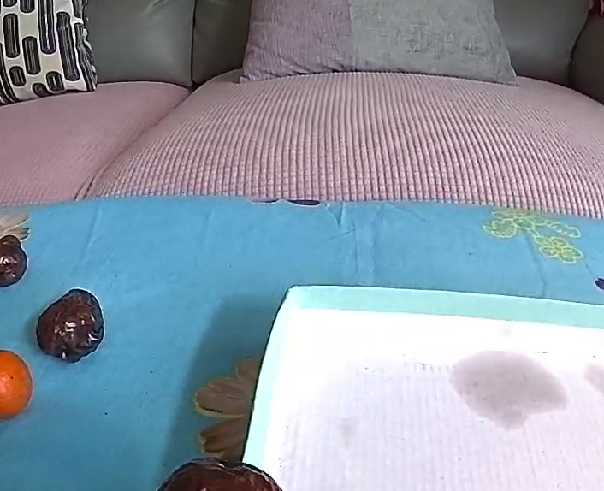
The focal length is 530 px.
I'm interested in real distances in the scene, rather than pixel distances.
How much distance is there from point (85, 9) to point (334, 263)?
2.713 ft

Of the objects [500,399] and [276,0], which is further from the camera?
[276,0]

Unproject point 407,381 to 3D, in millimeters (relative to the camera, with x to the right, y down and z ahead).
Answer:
(52, 63, 245)

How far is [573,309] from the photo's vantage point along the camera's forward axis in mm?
252

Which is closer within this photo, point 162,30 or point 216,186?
point 216,186

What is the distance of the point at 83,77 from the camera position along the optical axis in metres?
0.835

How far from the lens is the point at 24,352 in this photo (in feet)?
0.898

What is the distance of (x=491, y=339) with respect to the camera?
263 millimetres

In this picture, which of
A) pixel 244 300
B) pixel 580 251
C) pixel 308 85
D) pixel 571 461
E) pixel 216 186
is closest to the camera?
pixel 571 461

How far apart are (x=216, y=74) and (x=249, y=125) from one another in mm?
441

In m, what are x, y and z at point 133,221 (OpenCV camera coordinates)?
(-0.127, -0.021, 0.391)

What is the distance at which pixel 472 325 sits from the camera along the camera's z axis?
26.1cm

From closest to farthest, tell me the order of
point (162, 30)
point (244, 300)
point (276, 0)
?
point (244, 300), point (276, 0), point (162, 30)

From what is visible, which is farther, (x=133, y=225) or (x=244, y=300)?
(x=133, y=225)

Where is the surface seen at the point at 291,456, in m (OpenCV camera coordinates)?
(-0.003, 0.088, 0.208)

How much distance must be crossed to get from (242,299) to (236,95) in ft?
1.509

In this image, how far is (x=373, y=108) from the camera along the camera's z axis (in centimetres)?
59.5

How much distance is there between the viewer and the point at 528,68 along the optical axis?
2.900 feet

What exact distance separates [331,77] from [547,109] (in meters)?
0.294

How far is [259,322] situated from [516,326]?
0.466ft

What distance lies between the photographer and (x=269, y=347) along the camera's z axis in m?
0.224

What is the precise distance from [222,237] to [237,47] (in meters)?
0.674

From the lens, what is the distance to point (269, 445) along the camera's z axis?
0.201m
